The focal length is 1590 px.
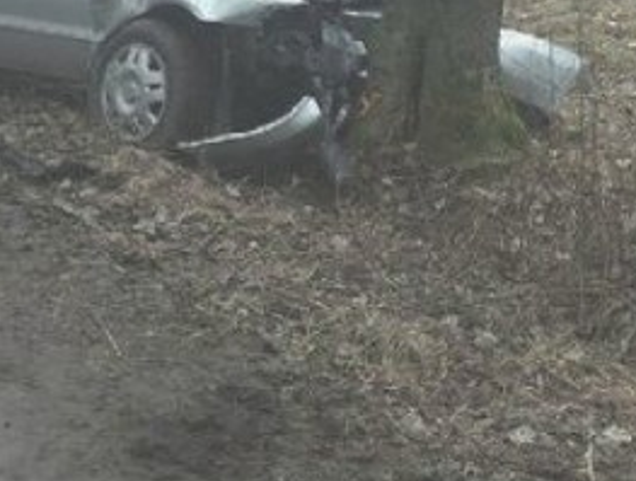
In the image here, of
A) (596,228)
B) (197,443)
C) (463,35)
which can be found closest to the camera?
(197,443)

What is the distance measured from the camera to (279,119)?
7.59m

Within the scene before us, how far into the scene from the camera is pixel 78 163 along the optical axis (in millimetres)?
7542

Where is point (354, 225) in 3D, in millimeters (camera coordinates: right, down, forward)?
(160, -65, 7069)

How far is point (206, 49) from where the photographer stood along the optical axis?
781cm

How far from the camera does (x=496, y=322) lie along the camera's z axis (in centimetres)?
608

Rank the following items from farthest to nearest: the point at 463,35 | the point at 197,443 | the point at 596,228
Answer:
the point at 463,35
the point at 596,228
the point at 197,443

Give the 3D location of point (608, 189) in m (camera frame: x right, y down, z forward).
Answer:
(1.32, -0.23, 7.28)

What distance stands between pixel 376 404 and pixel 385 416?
9cm

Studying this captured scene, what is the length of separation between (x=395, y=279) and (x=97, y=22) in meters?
2.54

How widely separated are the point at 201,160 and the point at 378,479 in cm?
296

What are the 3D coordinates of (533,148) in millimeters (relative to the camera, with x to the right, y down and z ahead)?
(1041, -445, 7704)

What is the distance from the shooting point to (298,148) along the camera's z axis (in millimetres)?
7460

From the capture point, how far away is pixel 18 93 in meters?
8.99

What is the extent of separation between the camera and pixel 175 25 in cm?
785

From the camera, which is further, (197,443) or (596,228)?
(596,228)

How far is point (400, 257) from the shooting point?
6.73m

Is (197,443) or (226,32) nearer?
(197,443)

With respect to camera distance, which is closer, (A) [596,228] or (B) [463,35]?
(A) [596,228]

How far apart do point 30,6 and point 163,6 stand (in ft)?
3.30

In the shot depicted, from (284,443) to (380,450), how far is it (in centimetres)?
31

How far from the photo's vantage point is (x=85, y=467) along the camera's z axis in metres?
4.87

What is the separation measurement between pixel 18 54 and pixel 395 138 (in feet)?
7.51
